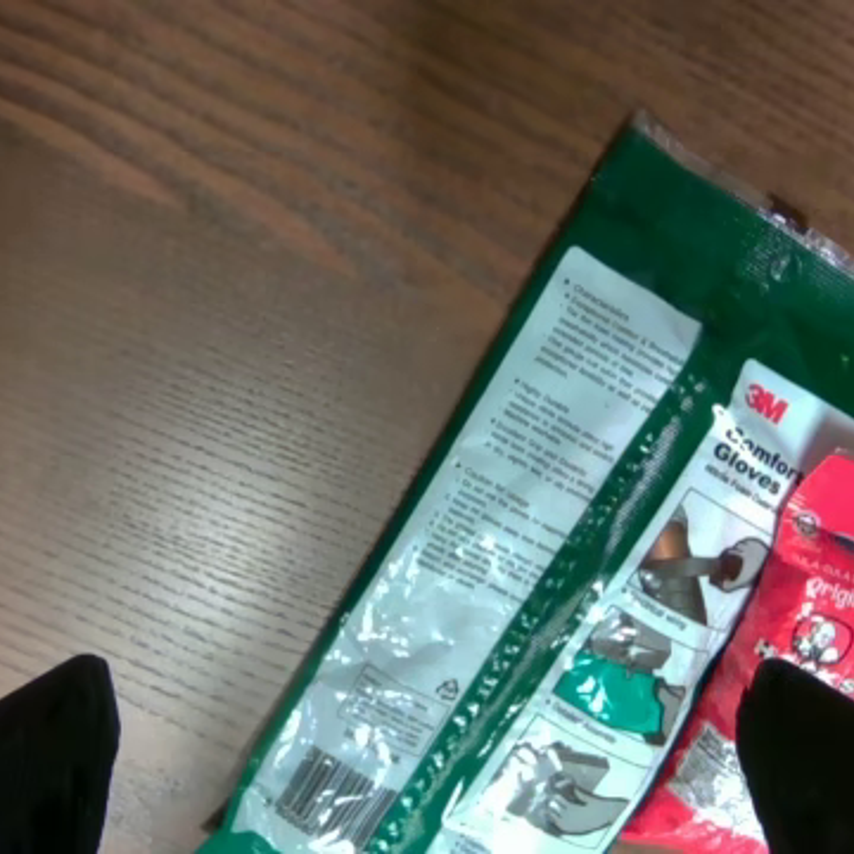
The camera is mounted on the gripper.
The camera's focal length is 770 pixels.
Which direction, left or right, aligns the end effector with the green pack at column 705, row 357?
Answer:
right
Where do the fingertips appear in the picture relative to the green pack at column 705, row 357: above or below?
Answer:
below
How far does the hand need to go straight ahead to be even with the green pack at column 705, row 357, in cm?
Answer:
16.8 cm
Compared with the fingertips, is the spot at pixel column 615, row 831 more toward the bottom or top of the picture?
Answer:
bottom
